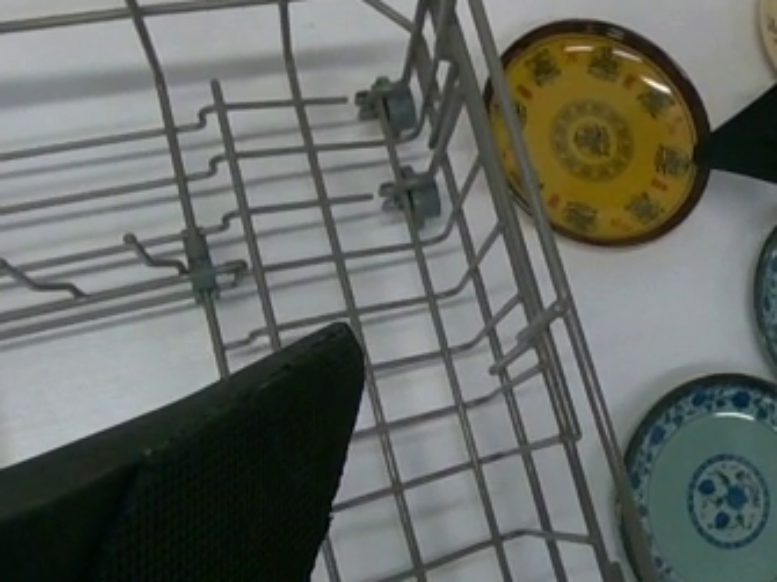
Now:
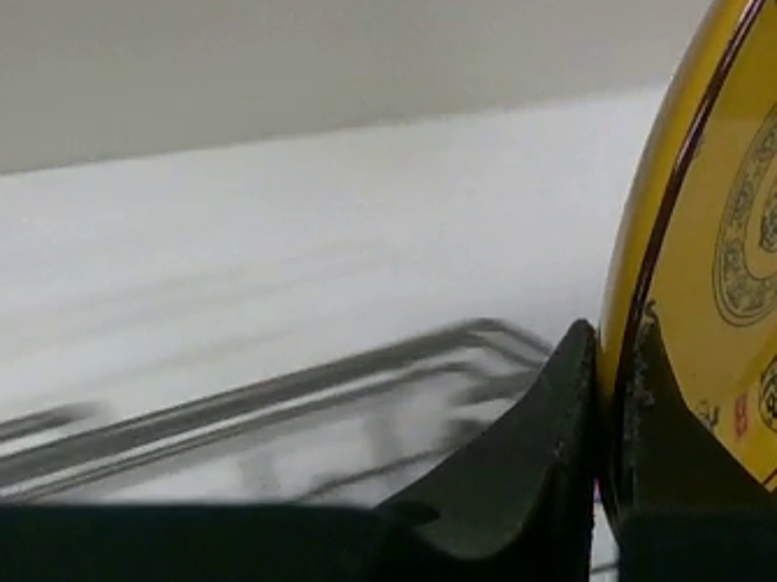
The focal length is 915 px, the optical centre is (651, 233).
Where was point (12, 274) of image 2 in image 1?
out of view
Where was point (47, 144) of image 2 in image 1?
out of view
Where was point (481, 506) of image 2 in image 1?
on the gripper
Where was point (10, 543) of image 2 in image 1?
on the gripper
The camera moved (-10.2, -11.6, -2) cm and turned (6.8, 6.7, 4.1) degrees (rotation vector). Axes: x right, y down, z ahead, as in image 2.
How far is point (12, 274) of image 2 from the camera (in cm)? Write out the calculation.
Match in image 1: out of view, so can't triangulate
Depth: about 46.0 cm
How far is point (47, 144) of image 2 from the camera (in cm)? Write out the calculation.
Match in image 1: out of view, so can't triangulate
Depth: about 46.8 cm
